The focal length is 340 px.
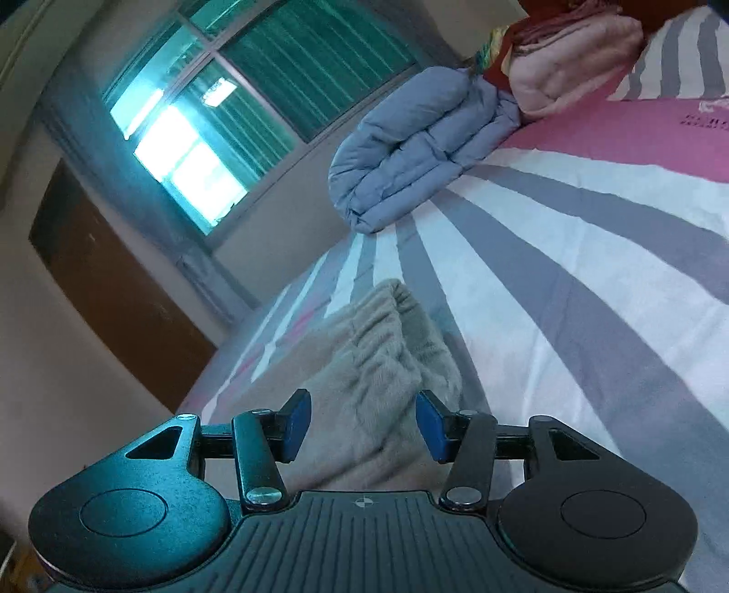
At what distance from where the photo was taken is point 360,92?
148.5cm

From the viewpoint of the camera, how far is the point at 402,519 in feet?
0.167

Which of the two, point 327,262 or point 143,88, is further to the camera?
point 143,88

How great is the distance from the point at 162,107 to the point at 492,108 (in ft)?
5.942

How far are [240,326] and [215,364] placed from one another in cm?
30.0

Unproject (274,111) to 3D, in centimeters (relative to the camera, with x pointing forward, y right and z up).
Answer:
(148.3, -47.7, 105.8)

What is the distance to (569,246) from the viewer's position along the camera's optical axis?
0.249 metres

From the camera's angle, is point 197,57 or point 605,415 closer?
point 605,415

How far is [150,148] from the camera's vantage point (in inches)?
61.16

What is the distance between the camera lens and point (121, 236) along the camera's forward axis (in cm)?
164.1

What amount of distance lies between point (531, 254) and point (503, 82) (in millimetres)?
643

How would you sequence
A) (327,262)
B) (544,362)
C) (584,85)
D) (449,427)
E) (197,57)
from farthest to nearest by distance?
(197,57) > (327,262) > (584,85) > (544,362) > (449,427)

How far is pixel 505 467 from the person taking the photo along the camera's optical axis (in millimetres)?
140

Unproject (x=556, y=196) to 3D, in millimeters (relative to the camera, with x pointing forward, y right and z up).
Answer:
(328, 218, 137)

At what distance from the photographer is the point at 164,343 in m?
1.927

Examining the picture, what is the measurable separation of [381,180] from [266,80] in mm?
1271

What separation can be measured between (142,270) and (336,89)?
1.525 meters

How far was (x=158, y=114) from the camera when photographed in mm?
1446

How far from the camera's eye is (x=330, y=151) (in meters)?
1.547

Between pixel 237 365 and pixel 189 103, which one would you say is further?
pixel 189 103

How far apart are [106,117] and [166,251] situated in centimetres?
97.2

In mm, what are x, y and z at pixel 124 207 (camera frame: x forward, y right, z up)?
(1478, -1358, 607)

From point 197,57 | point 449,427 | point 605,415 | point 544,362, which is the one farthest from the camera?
point 197,57
